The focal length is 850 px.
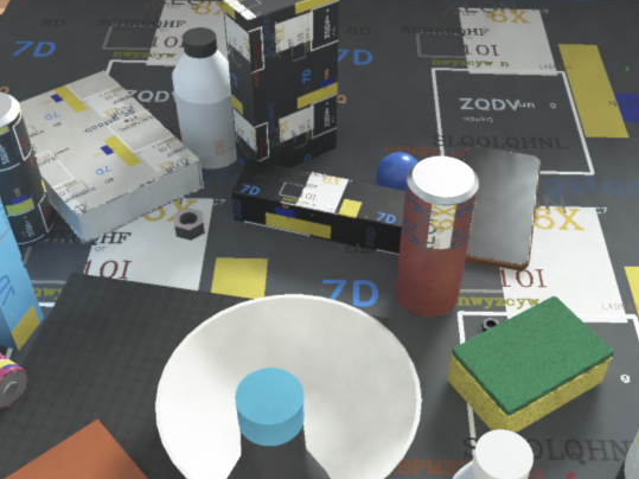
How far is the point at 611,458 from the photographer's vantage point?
0.606 meters

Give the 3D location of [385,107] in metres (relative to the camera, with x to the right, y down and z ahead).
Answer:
(0.071, -0.141, 0.909)

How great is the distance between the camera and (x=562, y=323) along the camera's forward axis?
646 mm

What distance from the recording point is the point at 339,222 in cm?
74.5

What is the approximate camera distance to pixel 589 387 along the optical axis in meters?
0.644

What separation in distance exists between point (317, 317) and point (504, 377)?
152mm

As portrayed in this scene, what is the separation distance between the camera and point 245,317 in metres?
0.658

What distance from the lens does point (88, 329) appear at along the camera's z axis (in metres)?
0.693

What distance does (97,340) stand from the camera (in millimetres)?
684

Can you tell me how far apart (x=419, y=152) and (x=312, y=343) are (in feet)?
0.910

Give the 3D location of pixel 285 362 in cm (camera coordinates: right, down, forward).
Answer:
(-2.7, 9.6, 66.0)

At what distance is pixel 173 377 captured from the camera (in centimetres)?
61.5

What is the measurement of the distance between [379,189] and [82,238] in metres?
0.269

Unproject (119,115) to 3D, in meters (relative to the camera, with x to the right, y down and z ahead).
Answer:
(-0.195, -0.120, 0.839)

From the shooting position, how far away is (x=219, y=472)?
1.915 ft
